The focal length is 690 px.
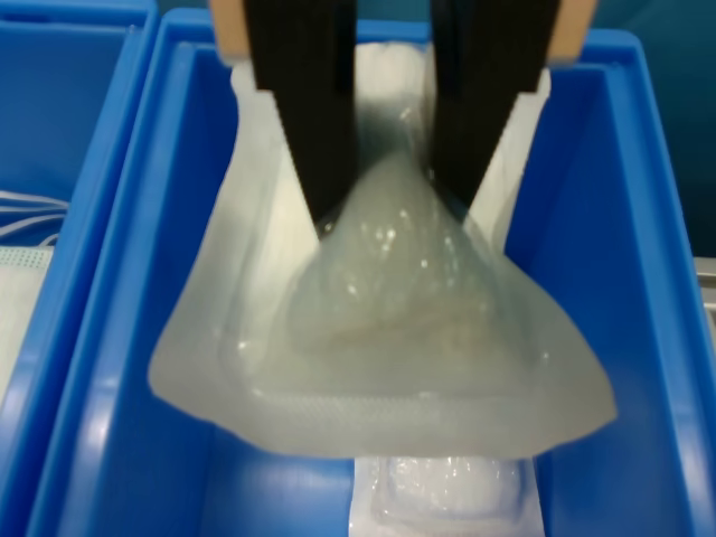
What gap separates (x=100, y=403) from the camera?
154 mm

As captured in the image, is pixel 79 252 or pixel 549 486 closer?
pixel 79 252

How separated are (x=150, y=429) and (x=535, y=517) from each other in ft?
0.457

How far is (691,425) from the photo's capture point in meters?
0.156

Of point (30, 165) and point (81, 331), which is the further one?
point (30, 165)

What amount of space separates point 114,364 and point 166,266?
0.035 metres

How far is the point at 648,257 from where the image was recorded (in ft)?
0.583

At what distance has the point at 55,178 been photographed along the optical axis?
0.275 m

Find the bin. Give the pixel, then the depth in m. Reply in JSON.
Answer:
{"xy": [627, 281], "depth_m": 0.185}

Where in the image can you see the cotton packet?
(382, 335)

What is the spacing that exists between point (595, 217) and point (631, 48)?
0.053m

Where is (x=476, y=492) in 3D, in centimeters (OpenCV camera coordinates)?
(3.8, 7.5, 23.2)

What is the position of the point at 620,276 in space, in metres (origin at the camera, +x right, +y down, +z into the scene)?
(0.071, 0.003, 0.191)

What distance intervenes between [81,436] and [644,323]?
134 mm

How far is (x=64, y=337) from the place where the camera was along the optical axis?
0.158m

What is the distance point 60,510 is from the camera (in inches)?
5.58

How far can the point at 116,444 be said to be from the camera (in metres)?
0.155

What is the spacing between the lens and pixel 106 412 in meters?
0.153

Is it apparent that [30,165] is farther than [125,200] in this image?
Yes
